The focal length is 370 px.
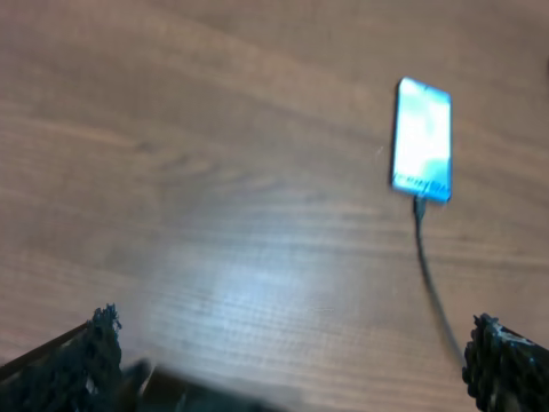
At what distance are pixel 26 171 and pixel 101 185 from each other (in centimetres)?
5.8

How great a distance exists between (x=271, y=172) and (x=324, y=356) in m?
0.180

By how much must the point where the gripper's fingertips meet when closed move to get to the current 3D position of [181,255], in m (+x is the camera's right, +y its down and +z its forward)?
(-0.085, 0.009, 0.230)

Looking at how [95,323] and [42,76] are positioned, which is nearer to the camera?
[95,323]

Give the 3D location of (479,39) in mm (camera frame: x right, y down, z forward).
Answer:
(315, -255, 547)

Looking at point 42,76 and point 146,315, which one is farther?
point 42,76

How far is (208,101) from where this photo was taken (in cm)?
38.6

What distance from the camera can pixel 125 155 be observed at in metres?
0.344

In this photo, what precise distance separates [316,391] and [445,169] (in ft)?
0.925

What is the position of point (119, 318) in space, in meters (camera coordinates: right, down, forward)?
(-0.120, 0.088, 0.297)

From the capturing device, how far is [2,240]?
29.6cm

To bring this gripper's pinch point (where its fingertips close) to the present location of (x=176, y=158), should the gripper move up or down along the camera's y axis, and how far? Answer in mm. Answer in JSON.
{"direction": "up", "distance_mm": 78}

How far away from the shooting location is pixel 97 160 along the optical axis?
33.6 cm

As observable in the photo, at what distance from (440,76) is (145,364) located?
487 mm

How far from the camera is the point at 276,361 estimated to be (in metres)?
0.314

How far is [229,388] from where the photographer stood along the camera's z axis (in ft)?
0.975

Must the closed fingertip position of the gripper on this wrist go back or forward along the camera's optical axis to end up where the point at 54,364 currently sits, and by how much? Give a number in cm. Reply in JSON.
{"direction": "back", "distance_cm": 2.0}

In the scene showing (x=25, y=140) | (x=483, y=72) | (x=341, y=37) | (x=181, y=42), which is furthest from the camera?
(x=483, y=72)

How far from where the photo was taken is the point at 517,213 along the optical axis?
44.1cm

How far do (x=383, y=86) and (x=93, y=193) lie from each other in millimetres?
349

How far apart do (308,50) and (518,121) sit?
31.8 centimetres

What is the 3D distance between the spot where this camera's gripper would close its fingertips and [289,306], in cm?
24.4

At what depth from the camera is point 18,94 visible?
1.115 feet

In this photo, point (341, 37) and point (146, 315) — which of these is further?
point (341, 37)

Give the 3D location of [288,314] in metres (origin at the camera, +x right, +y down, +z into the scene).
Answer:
(0.013, 0.096, 0.330)

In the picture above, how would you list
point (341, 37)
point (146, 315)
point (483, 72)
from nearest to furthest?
point (146, 315), point (341, 37), point (483, 72)

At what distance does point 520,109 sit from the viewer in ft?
1.686
